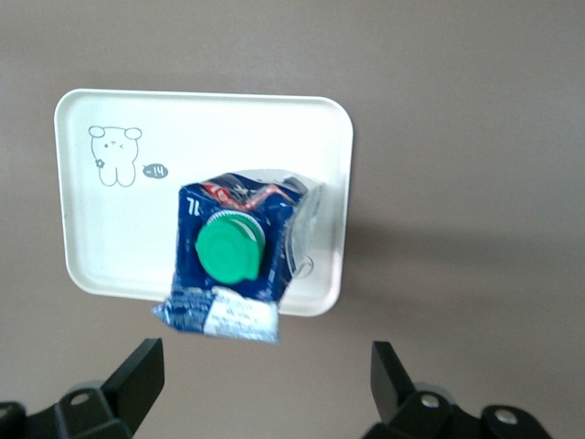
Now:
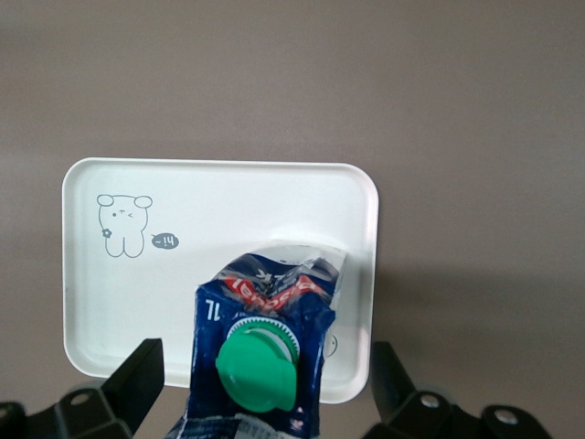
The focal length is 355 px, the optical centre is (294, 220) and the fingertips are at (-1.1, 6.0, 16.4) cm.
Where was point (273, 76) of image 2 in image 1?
[256, 8]
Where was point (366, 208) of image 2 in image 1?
[341, 141]
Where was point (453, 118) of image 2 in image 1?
[428, 54]
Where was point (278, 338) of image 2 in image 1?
[246, 226]
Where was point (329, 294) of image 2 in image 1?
[294, 201]
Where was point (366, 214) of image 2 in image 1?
[341, 146]
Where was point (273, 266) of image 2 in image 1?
[250, 183]
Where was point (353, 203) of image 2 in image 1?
[330, 136]
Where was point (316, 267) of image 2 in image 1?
[287, 182]
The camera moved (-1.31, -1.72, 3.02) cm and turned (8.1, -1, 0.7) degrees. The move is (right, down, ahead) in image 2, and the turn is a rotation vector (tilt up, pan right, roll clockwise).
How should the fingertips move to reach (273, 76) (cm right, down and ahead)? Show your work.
In image 1: (256, 8)
Lens distortion: small, but there's too little parallax to triangulate reliably
Estimated depth: about 32.6 cm
Right of the camera: about -1.9 cm
Down from the camera: about -13.4 cm
From the fingertips = (right, down, depth) - fingertips = (-1.9, -13.4, 32.6) - (-1.1, 6.0, 16.4) = (-0.8, -19.4, 16.2) cm
Is that point where the fingertips would close? no
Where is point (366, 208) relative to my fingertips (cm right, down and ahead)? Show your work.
In image 1: (341, 141)
Lens distortion: small
With the camera's turn undone = (341, 141) rotated by (-8.1, 1, -0.7) degrees = (346, 192)
Disparity in x = 346 - 366 = -20 px
Pixels from centre = 346 - 294 = 52 px
Depth = (focal length * move right - pixels from centre * move ahead) / disparity = (355 * (-1.31) - 52 * 3.02) / (-20) = (-465.05 - 157.04) / (-20) = -622.09 / (-20) = 31.1 cm
Right of the camera = (x - centre x) * depth / focal length = (366 - 294) * 31.1 / 355 = 6.3 cm
Down from the camera = (y - centre y) * depth / focal length = (208 - 220) * 31.1 / 355 = -1.1 cm
From the fingertips = (right, down, depth) - fingertips = (6.3, -1.1, 31.1) - (-1.1, 6.0, 16.4) = (7.4, -7.1, 14.7) cm
Is that point where the fingertips would close? no
